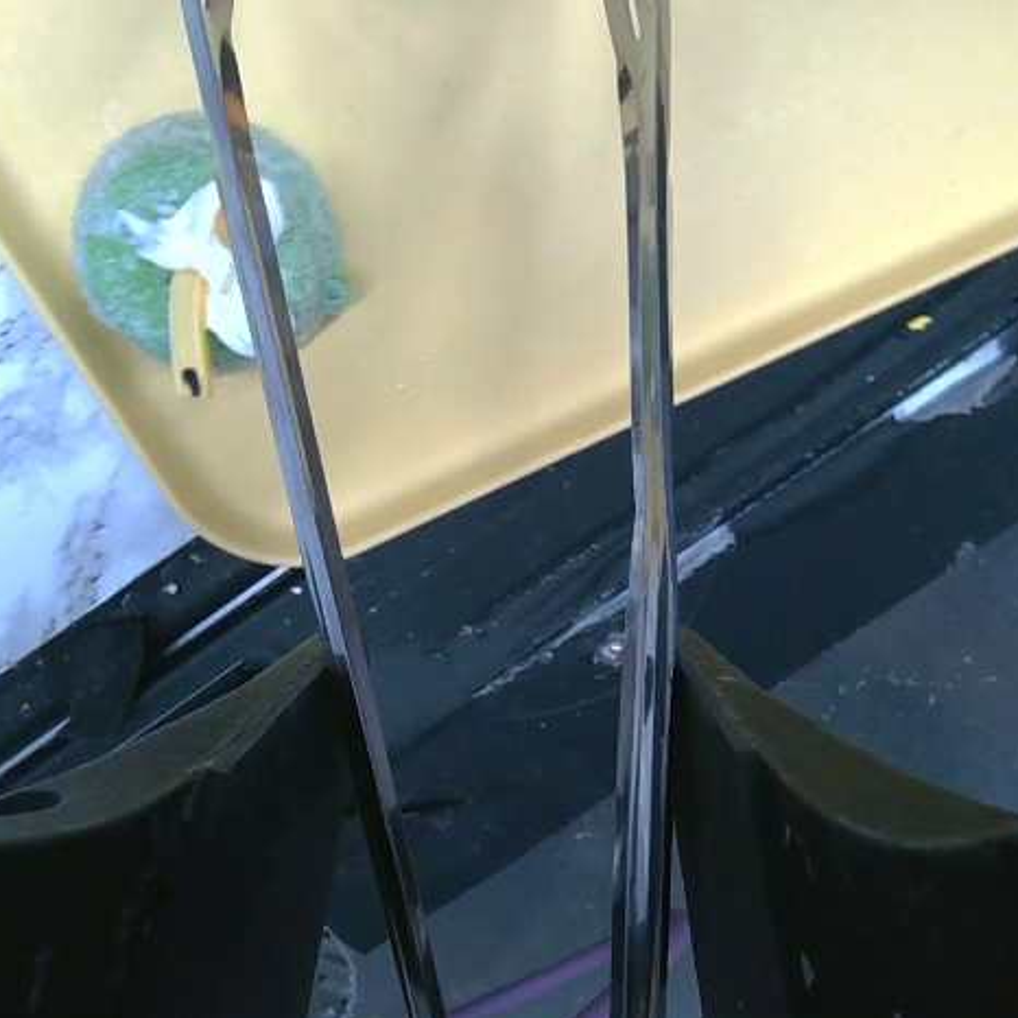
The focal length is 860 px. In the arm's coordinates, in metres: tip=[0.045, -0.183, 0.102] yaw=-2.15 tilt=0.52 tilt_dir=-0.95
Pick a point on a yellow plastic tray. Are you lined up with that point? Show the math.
Yellow plastic tray: pixel (870, 147)
Where the gripper would land: (458, 486)
Error right in the image ~ 0.108 m
Error up in the image ~ 0.083 m
Image right, in the arm's axes = (cos(yaw), sin(yaw)) = (cos(-2.15), sin(-2.15)) = (-0.547, -0.837)
Image up, in the arm's axes = (-sin(yaw), cos(yaw)) = (0.837, -0.547)
Move = error right * image right + error up * image up = 0.108 * (-0.547, -0.837) + 0.083 * (0.837, -0.547) = (0.010, -0.136) m
Target = tip + move = (0.045, -0.183) + (0.010, -0.136) = (0.055, -0.319) m
Distance to move = sqrt(0.010**2 + (-0.136)**2) = 0.136 m
Lined up (within 0.02 m)? 0.136 >= 0.02, so no
